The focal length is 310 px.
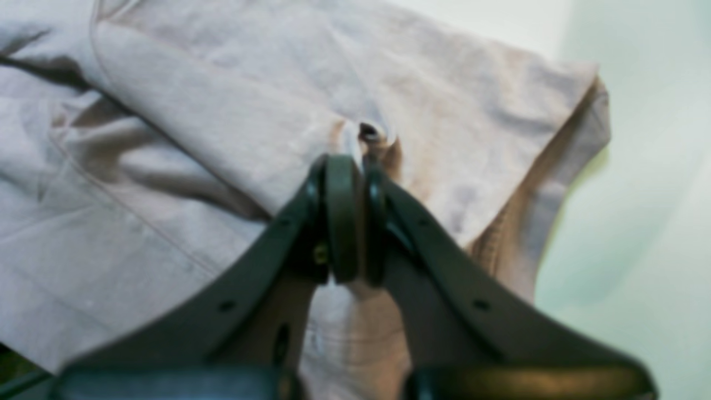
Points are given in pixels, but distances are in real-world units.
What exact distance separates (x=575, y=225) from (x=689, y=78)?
0.11 meters

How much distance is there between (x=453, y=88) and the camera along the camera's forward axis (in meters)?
0.14

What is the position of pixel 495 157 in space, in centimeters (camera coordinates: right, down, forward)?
(6.3, -1.9, 13.8)

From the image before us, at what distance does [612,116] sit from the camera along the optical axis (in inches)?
6.14

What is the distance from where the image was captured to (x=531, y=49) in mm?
155

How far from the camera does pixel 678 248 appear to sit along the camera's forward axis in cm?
15.4

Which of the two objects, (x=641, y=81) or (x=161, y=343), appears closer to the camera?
(x=161, y=343)

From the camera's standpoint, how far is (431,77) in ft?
0.47

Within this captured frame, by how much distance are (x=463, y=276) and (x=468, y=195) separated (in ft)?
0.25

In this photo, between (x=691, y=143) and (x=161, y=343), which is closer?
(x=161, y=343)

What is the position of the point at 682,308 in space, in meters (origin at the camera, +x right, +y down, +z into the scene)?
(0.167, 0.055, 0.152)

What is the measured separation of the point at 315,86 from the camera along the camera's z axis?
139mm

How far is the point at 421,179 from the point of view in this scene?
0.439 feet

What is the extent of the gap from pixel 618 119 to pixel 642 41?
0.05 m

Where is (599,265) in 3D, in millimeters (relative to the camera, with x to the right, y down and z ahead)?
(122, 33, 151)

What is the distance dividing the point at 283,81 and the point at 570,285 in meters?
0.17

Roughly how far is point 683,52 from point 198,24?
0.25 m

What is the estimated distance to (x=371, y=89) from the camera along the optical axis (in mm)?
139

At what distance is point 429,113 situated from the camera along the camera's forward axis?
140 millimetres

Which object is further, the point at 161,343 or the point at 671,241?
the point at 671,241

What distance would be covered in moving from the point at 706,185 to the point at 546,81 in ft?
0.35
